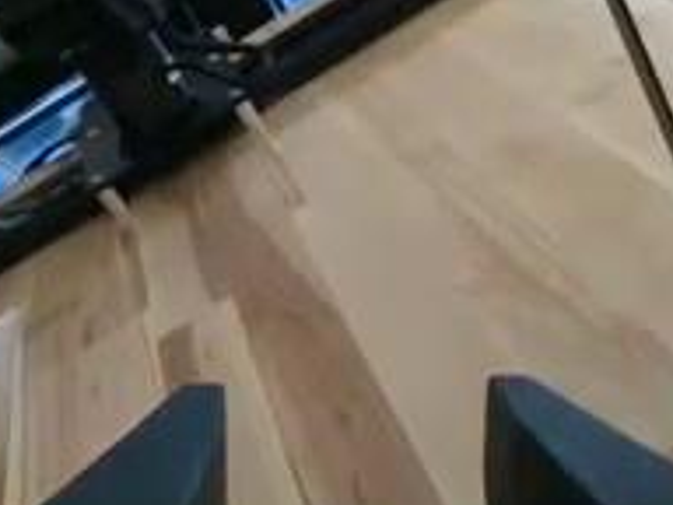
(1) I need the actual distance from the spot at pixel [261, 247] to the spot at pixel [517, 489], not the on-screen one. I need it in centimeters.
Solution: roughly 50.5 cm
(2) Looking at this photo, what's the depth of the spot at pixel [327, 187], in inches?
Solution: roughly 24.1 in
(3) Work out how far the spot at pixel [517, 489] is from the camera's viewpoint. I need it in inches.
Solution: roughly 3.7 in
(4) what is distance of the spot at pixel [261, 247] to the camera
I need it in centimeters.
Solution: roughly 59.6 cm
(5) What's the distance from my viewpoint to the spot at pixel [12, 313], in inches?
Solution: roughly 27.5 in
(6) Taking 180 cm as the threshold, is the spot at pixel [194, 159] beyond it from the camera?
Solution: no
